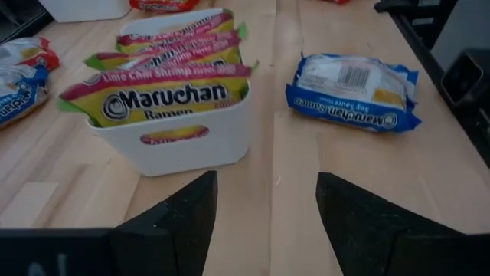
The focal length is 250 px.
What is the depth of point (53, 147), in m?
0.307
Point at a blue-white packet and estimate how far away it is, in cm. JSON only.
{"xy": [353, 90], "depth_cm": 26.3}
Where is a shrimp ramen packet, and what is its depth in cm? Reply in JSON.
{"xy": [125, 96], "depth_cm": 18.1}
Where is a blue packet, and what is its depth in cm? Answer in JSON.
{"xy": [23, 77], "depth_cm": 35.0}
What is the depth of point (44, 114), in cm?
35.2
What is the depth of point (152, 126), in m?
0.193
